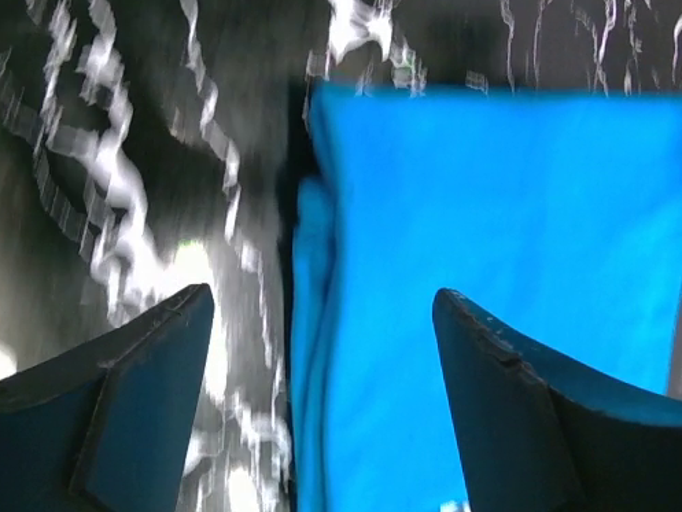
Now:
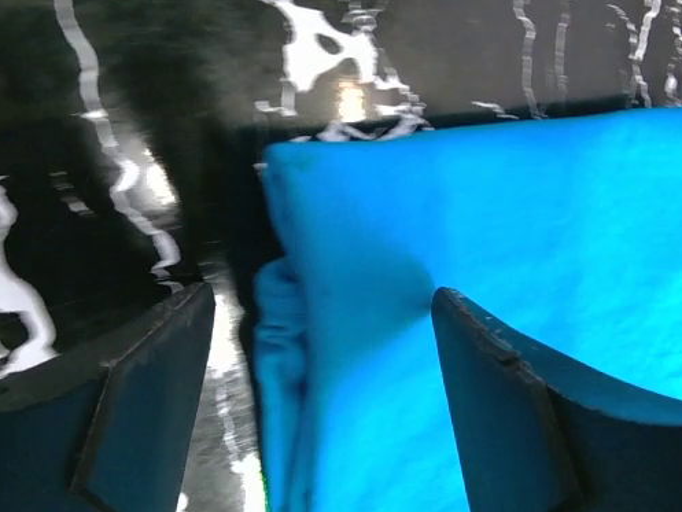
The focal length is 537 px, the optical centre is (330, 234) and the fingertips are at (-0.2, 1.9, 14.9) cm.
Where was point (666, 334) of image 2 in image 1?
[616, 282]
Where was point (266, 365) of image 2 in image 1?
[300, 263]
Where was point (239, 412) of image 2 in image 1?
[273, 300]
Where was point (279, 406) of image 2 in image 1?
[306, 299]
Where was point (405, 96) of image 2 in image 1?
[413, 66]
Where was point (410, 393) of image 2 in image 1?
[408, 312]
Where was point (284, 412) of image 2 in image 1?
[310, 304]
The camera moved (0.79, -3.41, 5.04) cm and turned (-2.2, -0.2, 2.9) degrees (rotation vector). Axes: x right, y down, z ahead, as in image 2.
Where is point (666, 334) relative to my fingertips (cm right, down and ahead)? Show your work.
Same point in image 1: (616, 282)
Lens distortion: small
Corrected for the turn = (616, 282) rotated by (2.2, 0.2, -2.9) degrees = (619, 247)
Shift in y = 247 - 334 = -87 px
Pixels from centre = 247 - 234 = 13 px
Depth = (focal length * move down - pixels from centre * move ahead) / shift = (537 * (-3.41) - 13 * 5.04) / (-87) = (-1831.17 - 65.52) / (-87) = -1896.69 / (-87) = 21.8 cm
Right of the camera ≈ 13.8 cm
Down from the camera ≈ 4.1 cm
Offset = (right, down, depth) - fingertips = (13.8, 4.1, 21.8) - (-0.2, 1.9, 14.9) = (14.0, 2.2, 6.9) cm
Between the fingers? no
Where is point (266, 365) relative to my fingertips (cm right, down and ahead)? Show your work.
Same point in image 1: (300, 263)
Lens distortion: small
Corrected for the turn = (300, 263) rotated by (2.2, 0.2, -2.9) degrees = (303, 244)
Shift in y = 244 - 365 = -121 px
Pixels from centre = 244 - 234 = 10 px
Depth = (focal length * move down - pixels from centre * move ahead) / shift = (537 * (-3.41) - 10 * 5.04) / (-121) = (-1831.17 - 50.4) / (-121) = -1881.57 / (-121) = 15.6 cm
Right of the camera = (x - centre x) * depth / focal length = (266 - 330) * 15.6 / 537 = -1.9 cm
Down from the camera = (y - centre y) * depth / focal length = (365 - 234) * 15.6 / 537 = 3.8 cm
Offset = (right, down, depth) - fingertips = (-1.9, 3.8, 15.6) - (-0.2, 1.9, 14.9) = (-1.7, 1.9, 0.7) cm
Between the fingers? maybe
